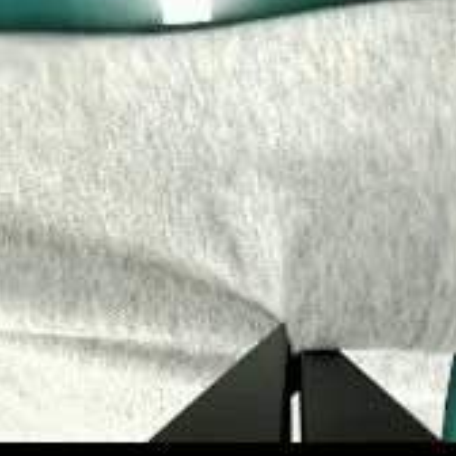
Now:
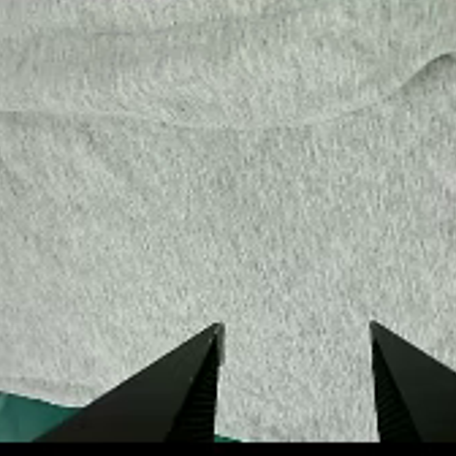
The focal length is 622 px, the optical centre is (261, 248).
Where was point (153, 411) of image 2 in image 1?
on the gripper
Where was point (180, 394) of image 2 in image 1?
on the gripper
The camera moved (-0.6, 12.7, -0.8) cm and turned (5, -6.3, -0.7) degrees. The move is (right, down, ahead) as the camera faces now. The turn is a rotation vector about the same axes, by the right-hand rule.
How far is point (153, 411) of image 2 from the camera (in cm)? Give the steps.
Match in image 1: it moves with the camera, so can't triangulate
Depth by eye ~ 11.6 cm
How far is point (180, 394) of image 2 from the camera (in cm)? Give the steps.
Match in image 1: it moves with the camera, so can't triangulate
Depth by eye ~ 12.6 cm
